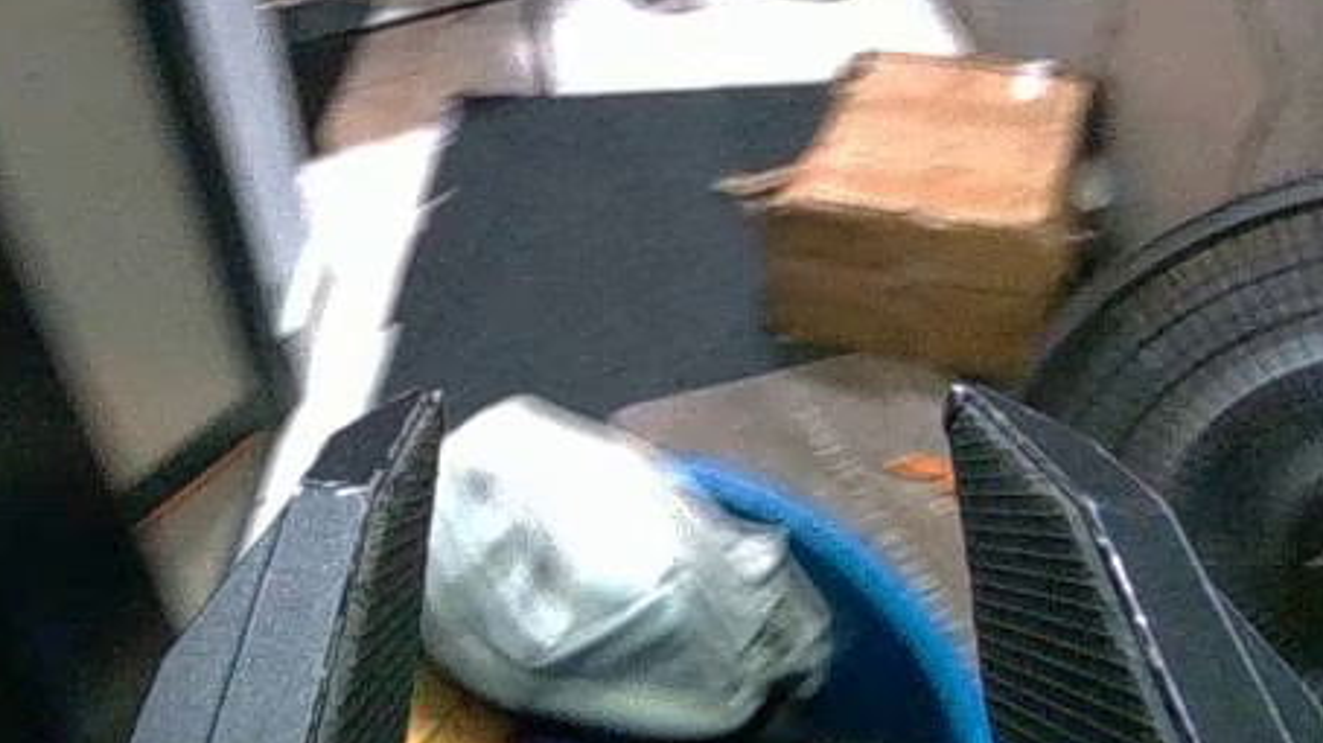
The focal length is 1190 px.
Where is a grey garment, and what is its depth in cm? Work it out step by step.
Location: (607, 581)
Edges: (600, 727), (658, 450)
Size in pixels = sqrt((658 - 600)^2 + (727 - 450)^2) = 283 px
Real size: about 12.2 cm
Depth = focal length * real size / size in pixels = 1190 * 12.2 / 283 = 51.3 cm
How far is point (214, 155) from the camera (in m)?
1.19
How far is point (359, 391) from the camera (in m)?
1.39
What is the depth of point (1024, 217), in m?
1.21
